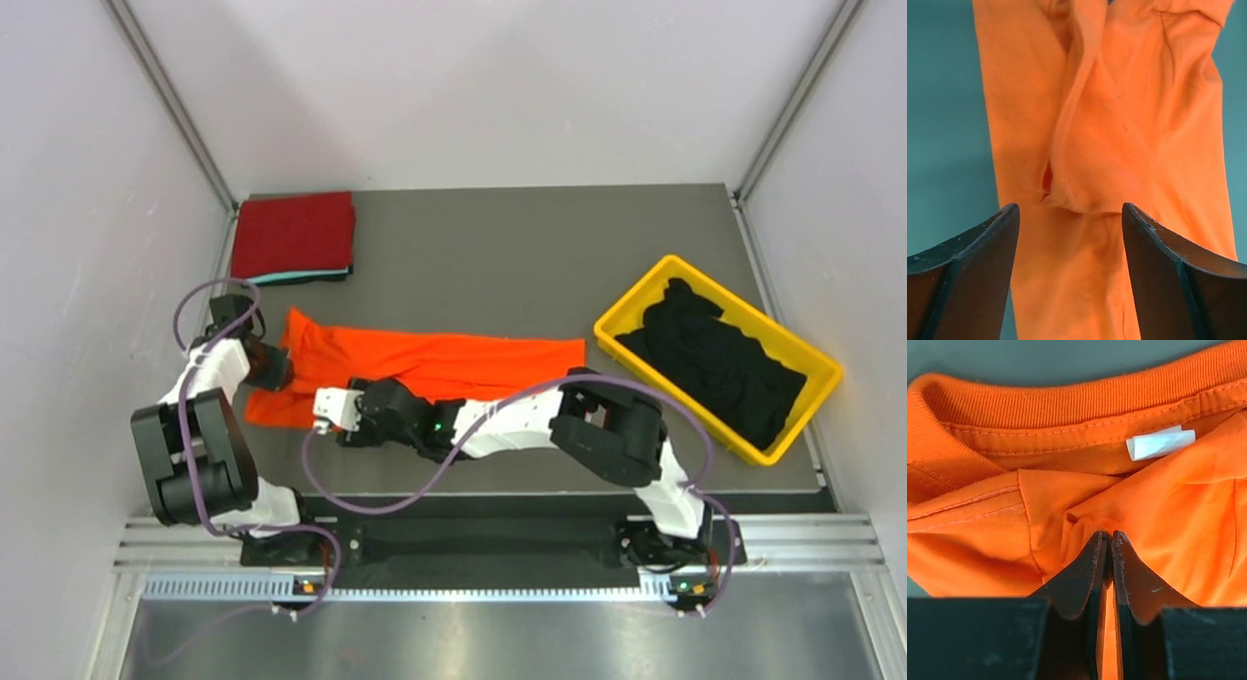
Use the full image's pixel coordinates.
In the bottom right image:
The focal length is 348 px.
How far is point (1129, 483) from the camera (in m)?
0.146
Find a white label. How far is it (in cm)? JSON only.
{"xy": [1160, 445], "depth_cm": 14.3}
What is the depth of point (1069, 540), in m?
0.158
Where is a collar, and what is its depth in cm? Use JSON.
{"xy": [1085, 397], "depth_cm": 13.1}
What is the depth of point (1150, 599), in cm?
7.9
